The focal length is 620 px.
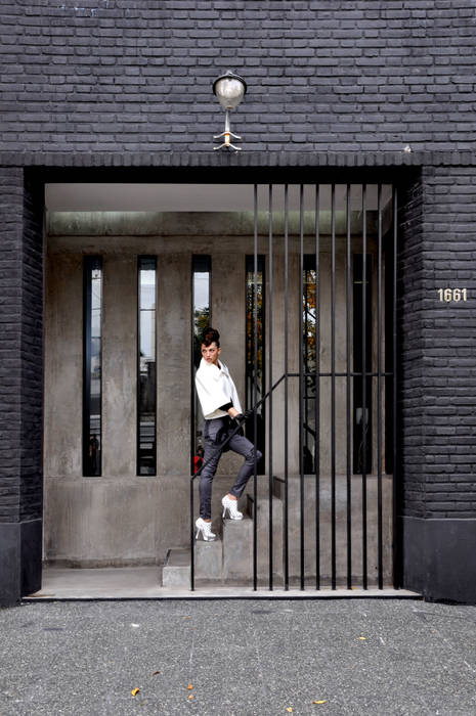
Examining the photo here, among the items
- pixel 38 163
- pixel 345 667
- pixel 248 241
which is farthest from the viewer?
pixel 248 241

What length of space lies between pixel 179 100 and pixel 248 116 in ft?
2.21

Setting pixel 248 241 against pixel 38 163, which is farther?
pixel 248 241

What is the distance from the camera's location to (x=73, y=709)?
3.68 metres

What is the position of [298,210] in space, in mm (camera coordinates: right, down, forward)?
(722, -1767, 7461)

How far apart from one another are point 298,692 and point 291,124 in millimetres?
4827

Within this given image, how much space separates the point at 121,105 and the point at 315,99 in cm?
187

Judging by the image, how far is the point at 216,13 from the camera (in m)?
6.04

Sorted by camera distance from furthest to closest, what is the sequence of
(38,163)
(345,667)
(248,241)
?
(248,241), (38,163), (345,667)

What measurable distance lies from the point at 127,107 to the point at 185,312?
9.11ft

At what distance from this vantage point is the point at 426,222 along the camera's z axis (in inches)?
235

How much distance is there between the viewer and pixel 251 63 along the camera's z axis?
19.7 ft

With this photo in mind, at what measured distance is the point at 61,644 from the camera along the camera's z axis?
4.65m

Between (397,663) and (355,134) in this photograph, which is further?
(355,134)

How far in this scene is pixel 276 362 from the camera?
7.93 meters

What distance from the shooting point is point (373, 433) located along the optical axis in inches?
316

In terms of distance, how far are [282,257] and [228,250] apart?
69 centimetres

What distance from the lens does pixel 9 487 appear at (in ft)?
18.9

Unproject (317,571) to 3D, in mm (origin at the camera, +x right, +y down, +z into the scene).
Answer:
(758, 2025, 5926)

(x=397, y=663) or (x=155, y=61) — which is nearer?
(x=397, y=663)

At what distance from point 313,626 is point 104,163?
455 centimetres

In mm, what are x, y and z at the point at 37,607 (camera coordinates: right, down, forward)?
(-1795, 2230, 5586)

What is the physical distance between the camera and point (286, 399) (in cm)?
593
